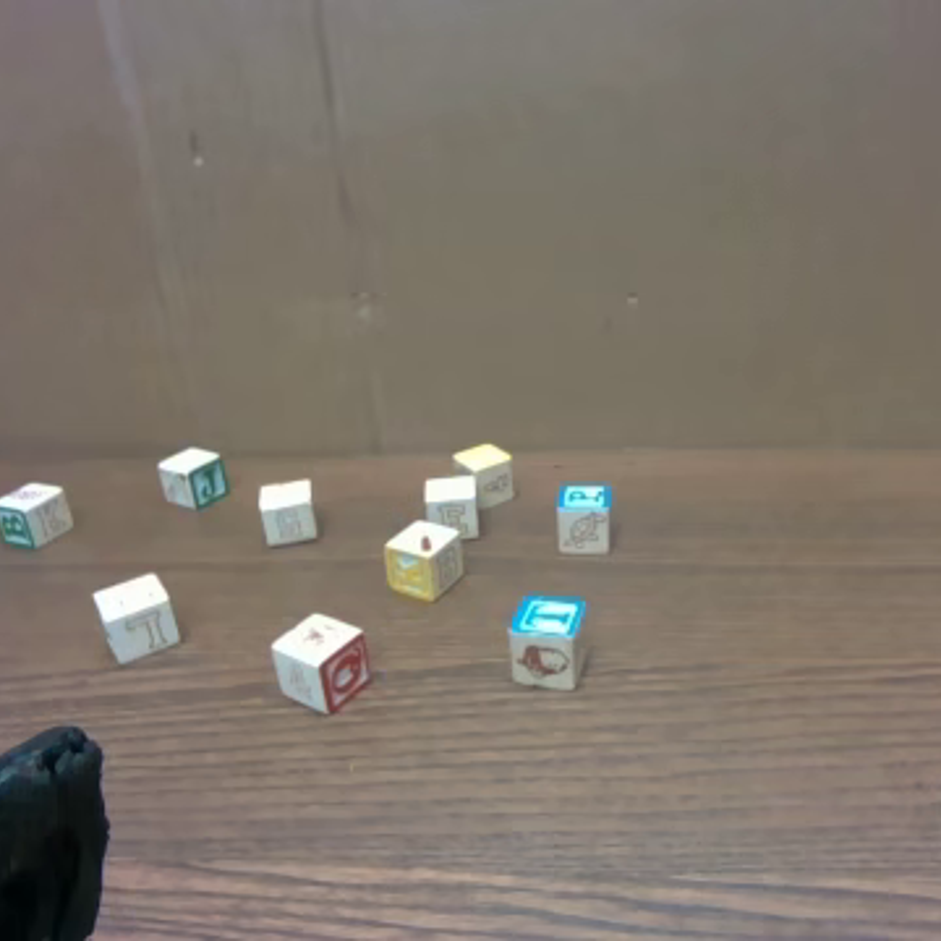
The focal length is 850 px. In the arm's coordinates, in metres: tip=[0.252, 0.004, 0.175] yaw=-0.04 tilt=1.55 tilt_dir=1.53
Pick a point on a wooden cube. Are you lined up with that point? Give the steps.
Wooden cube: at (320, 654)
Going straight down, the gripper lands: below the image
Error right in the image ≈ -0.110 m
Error up in the image ≈ 0.233 m
Image right, in the arm's axes = (cos(yaw), sin(yaw)) = (cos(-0.04), sin(-0.04)) = (0.999, -0.040)
Image up, in the arm's axes = (-sin(yaw), cos(yaw)) = (0.040, 0.999)
Move = error right * image right + error up * image up = -0.110 * (0.999, -0.040) + 0.233 * (0.040, 0.999) = (-0.101, 0.237) m
New position = tip + move = (0.252, 0.004) + (-0.101, 0.237) = (0.151, 0.241) m
Length of the move = sqrt((-0.101)^2 + 0.237^2) = 0.258 m
Lined up (within 0.02 m)? 0.258 >= 0.02, so no
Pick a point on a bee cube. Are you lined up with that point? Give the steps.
Bee cube: at (544, 644)
Going straight down, the gripper lands: below the image
Error right in the image ≈ -0.011 m
Error up in the image ≈ 0.243 m
Image right, in the arm's axes = (cos(yaw), sin(yaw)) = (cos(-0.04), sin(-0.04)) = (0.999, -0.040)
Image up, in the arm's axes = (-sin(yaw), cos(yaw)) = (0.040, 0.999)
Move = error right * image right + error up * image up = -0.011 * (0.999, -0.040) + 0.243 * (0.040, 0.999) = (-0.001, 0.243) m
New position = tip + move = (0.252, 0.004) + (-0.001, 0.243) = (0.251, 0.247) m
Length of the move = sqrt((-0.001)^2 + 0.243^2) = 0.243 m
Lined up (within 0.02 m)? 0.243 >= 0.02, so no
